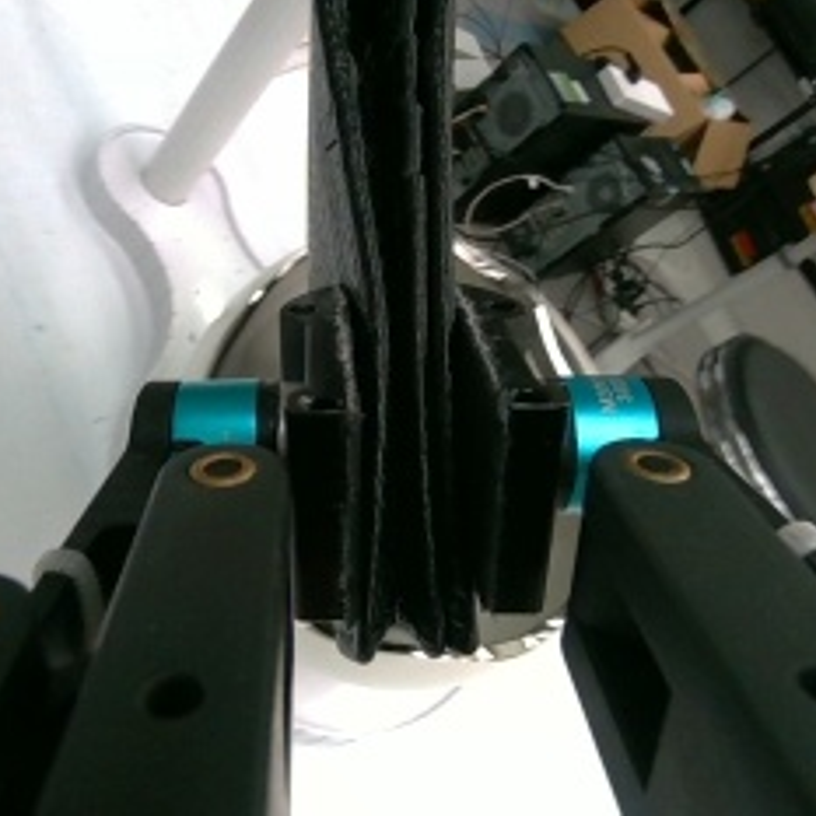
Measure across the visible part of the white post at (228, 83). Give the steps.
Physical size ≈ 1.9 cm
Edges: (207, 70), (254, 100)
Size in pixels = √((254 − 207)² + (100 − 70)²) = 56 px
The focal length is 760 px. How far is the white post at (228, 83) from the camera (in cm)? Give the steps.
Depth = focal length × physical size / size in pixels = 760 × 1.9 / 56 = 25.8 cm
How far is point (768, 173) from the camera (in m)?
2.51
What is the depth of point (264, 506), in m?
0.07
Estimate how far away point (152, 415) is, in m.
0.09
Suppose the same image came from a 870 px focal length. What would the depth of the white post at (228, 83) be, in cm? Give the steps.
Depth = focal length × physical size / size in pixels = 870 × 1.9 / 56 = 29.5 cm
